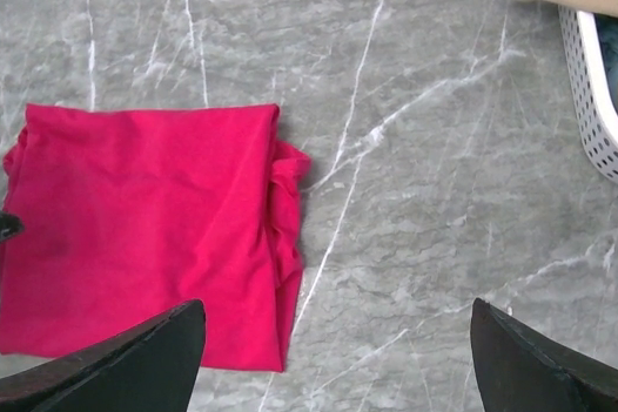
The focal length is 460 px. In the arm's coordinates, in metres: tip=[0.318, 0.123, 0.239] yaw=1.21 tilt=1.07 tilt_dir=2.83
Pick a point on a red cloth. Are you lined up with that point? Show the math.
Red cloth: pixel (152, 210)
Spot straight below the gripper: (373, 332)
Error right in the image ≈ -0.177 m
Error up in the image ≈ 0.096 m
Image right, in the arm's axes = (cos(yaw), sin(yaw)) = (cos(1.21), sin(1.21)) = (0.353, 0.936)
Image up, in the arm's axes = (-sin(yaw), cos(yaw)) = (-0.936, 0.353)
Move = error right × image right + error up × image up = -0.177 × (0.353, 0.936) + 0.096 × (-0.936, 0.353) = (-0.152, -0.132) m
Target = tip + move = (0.318, 0.123) + (-0.152, -0.132) = (0.166, -0.009) m
Distance to move = √((-0.152)² + (-0.132)²) = 0.201 m
Lined up (within 0.02 m)? 0.201 ≥ 0.02, so no
